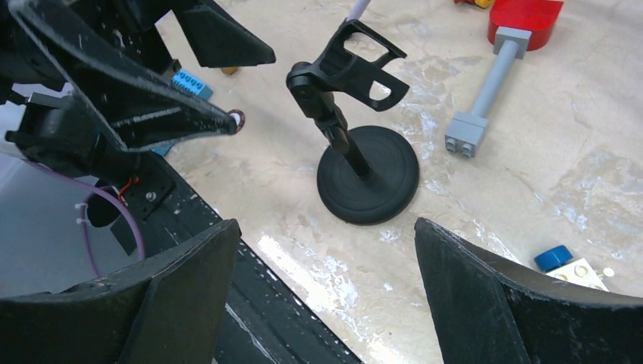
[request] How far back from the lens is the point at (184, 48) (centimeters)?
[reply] 56.9 cm
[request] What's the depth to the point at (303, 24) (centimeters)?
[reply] 48.6 cm
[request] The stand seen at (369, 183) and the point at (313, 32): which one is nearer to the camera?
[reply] The stand seen at (369, 183)
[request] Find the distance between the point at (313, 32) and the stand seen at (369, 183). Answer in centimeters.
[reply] 25.8 cm
